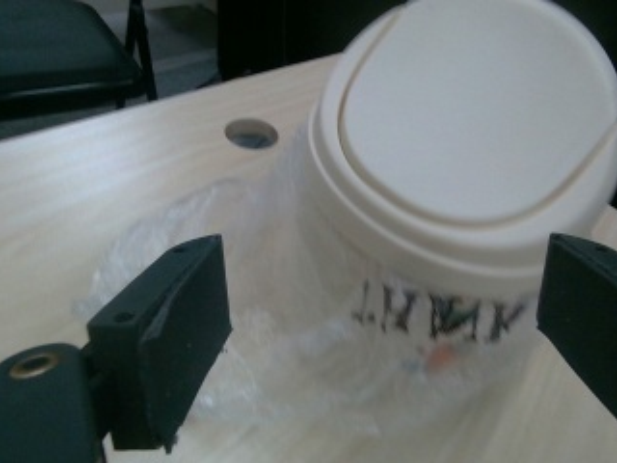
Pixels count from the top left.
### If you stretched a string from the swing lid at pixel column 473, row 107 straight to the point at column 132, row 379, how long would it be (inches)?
5.6 in

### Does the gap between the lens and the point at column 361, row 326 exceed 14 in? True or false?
False

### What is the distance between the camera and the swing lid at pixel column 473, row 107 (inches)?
6.0 in

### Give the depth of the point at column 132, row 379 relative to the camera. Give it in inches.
2.6 in

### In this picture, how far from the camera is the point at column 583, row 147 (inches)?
5.4 in

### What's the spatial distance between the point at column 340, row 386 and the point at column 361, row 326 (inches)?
1.2 in

